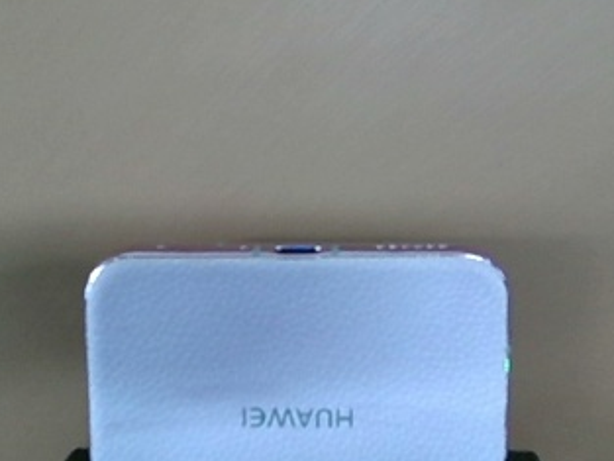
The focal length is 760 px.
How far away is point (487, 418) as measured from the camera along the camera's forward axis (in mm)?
128

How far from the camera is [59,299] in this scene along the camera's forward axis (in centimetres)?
16.2

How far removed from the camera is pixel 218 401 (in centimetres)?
12.9

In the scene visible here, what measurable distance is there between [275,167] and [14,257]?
57 mm

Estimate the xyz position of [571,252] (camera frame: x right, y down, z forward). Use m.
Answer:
(0.057, 0.005, 0.161)

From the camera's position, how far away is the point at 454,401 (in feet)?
0.419

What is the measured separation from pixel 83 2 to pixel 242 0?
3.2cm

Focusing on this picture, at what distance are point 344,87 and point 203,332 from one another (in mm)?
60

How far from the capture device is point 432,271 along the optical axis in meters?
0.126

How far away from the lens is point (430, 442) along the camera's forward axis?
0.422 feet

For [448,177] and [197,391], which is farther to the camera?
[448,177]

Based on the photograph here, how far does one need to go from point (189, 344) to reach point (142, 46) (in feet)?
0.211

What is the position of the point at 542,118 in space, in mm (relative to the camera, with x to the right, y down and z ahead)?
(50, -24, 157)

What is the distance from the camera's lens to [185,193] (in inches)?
6.27

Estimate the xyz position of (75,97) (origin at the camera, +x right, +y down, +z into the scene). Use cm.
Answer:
(-4.7, -2.7, 15.7)

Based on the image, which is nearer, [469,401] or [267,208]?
[469,401]

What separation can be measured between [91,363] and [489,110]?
92mm

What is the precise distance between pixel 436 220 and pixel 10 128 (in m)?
0.090

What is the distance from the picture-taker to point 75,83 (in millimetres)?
156

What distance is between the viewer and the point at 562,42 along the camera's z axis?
0.155m

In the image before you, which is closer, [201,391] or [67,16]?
[201,391]
